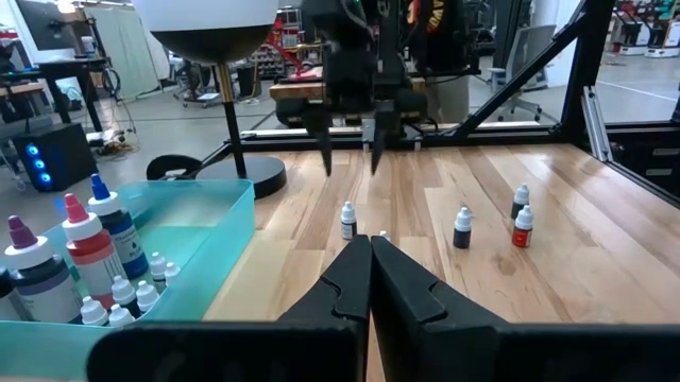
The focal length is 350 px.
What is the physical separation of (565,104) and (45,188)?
3.574m

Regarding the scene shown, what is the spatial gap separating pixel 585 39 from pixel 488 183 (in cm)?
35.6

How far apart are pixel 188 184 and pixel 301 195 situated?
0.170 m

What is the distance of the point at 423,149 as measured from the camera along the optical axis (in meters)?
0.726

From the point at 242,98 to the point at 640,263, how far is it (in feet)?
14.971

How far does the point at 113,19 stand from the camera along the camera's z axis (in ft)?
13.870

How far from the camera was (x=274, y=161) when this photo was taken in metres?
0.637

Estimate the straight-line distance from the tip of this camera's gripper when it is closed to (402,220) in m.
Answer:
0.361

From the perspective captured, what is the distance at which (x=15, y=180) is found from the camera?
301.5 centimetres

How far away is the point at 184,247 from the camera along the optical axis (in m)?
0.442

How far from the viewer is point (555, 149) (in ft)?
2.228

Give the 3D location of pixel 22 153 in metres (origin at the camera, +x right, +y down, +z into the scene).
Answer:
(-2.492, -0.319, 2.653)

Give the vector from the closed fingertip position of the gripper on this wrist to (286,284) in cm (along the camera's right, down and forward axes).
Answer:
(-6.9, 7.6, 24.9)

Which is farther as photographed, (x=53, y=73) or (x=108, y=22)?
(x=108, y=22)

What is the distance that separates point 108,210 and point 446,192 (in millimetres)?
441

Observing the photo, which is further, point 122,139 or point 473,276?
point 122,139

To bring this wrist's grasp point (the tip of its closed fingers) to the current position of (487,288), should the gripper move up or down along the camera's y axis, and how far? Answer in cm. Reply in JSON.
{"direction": "down", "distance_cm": 7.3}

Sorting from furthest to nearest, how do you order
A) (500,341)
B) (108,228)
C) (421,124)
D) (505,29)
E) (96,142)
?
(505,29), (96,142), (421,124), (108,228), (500,341)

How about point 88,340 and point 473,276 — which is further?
point 473,276

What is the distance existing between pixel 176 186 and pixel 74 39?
3.858 metres

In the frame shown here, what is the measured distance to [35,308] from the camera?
0.278 m

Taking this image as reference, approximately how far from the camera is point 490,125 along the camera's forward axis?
765 mm

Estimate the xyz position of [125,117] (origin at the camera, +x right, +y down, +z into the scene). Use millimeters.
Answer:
(-2800, -996, 4406)

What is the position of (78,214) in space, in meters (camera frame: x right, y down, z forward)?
(-0.238, 0.019, 0.306)

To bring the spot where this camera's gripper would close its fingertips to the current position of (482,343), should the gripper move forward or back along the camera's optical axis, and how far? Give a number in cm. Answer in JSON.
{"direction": "back", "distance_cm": 6.9}

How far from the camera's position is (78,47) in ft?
10.667

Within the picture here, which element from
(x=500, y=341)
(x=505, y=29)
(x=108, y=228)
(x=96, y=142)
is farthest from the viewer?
(x=505, y=29)
